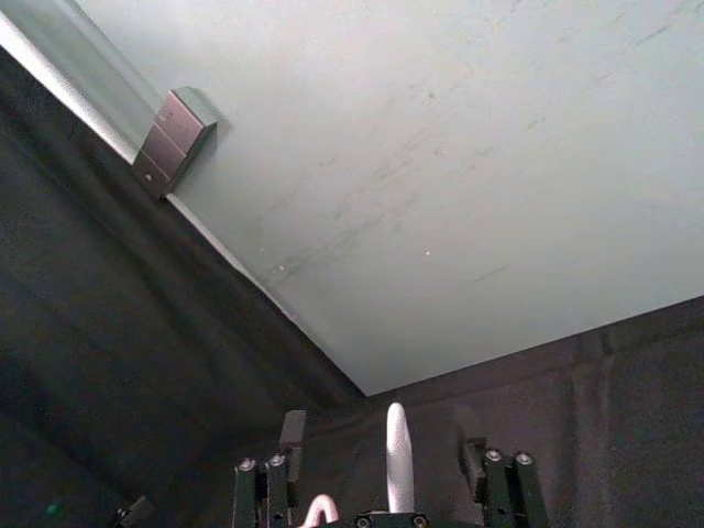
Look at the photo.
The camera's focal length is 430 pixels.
The estimated distance from the surface at 121,132 to the surface at 459,51 is 741 millimeters.
The estimated depth of the surface at 405,154 from the camera is 706 millimeters.
The photo places the surface at 459,51 at a depth of 590 millimeters.
The distance from the camera to the surface at 501,397 is 401 millimeters.
The surface at 121,132 is at a depth of 943 millimeters.
The distance from the camera to the surface at 424,281 is 836 millimeters.
The surface at 680,132 lies at a distance from the surface at 501,397 of about 420 millimeters.
The surface at 680,132 is at a depth of 538 millimeters.
